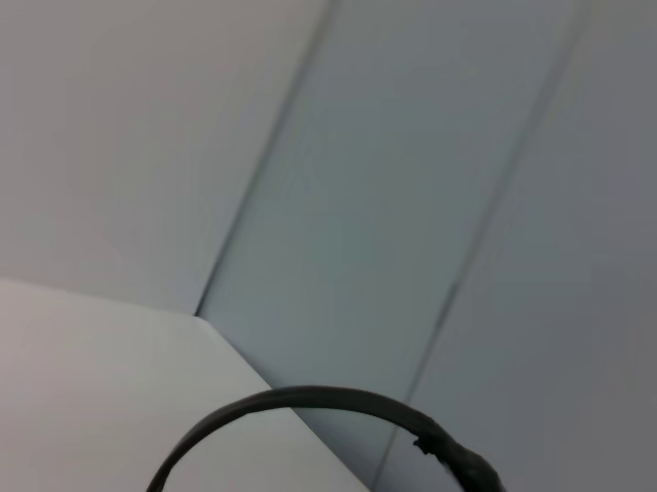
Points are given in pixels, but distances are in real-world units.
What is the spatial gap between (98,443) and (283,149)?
44.3 centimetres

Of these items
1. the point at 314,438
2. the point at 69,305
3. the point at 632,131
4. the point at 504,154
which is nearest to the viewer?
the point at 632,131

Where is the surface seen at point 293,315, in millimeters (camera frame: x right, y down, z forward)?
(-49, 78, 717)

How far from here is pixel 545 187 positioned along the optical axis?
1.689 ft

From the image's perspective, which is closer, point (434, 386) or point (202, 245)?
point (434, 386)

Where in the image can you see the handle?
[329,402]

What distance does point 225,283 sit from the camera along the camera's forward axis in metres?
0.827

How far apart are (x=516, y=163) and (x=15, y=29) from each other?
501 millimetres

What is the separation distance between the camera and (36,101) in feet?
2.145

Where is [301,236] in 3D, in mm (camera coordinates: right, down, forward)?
(-41, -13, 735)

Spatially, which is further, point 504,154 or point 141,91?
point 141,91

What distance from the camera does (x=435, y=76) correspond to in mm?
637

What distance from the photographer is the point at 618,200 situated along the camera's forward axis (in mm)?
466

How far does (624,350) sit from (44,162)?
0.592 m

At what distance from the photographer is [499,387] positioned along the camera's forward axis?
508 millimetres

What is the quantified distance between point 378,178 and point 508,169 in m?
0.158

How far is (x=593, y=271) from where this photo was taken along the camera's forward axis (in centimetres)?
46.8

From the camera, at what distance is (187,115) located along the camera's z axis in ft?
2.434
